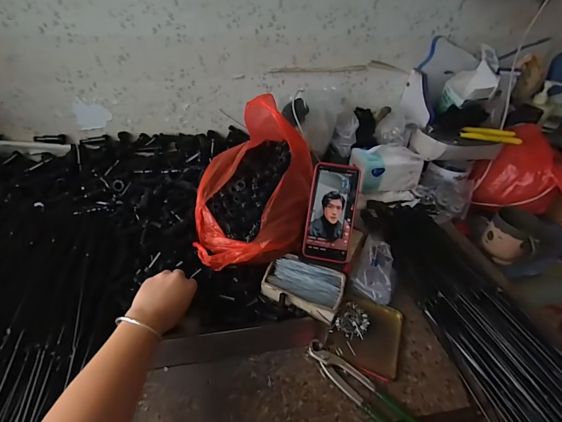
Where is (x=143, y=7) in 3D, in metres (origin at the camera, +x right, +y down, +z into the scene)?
(-0.284, -0.417, 0.604)

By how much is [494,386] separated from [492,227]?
0.38m

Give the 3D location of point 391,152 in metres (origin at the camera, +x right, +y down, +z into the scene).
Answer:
(0.252, -0.137, 0.751)

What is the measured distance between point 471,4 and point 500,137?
337mm

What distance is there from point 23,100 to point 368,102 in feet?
2.80

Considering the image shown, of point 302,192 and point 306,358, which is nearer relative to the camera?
point 306,358

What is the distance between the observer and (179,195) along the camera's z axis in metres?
0.60

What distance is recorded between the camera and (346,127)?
778 mm

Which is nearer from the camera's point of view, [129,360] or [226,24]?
[129,360]

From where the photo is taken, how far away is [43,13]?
0.56m

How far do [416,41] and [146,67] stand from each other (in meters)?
0.67

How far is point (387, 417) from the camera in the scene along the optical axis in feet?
1.48

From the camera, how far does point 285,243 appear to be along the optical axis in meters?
0.55

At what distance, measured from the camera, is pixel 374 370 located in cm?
49.1

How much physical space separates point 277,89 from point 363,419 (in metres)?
0.69

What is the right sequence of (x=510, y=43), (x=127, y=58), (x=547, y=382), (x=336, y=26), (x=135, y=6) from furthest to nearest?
(x=510, y=43)
(x=336, y=26)
(x=127, y=58)
(x=135, y=6)
(x=547, y=382)

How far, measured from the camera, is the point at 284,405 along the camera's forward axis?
44.6cm

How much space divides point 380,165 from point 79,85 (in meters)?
0.71

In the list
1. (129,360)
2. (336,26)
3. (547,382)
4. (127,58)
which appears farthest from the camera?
(336,26)

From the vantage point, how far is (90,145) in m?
0.76

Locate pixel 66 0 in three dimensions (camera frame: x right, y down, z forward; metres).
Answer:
(-0.420, -0.411, 0.561)

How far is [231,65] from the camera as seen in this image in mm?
730
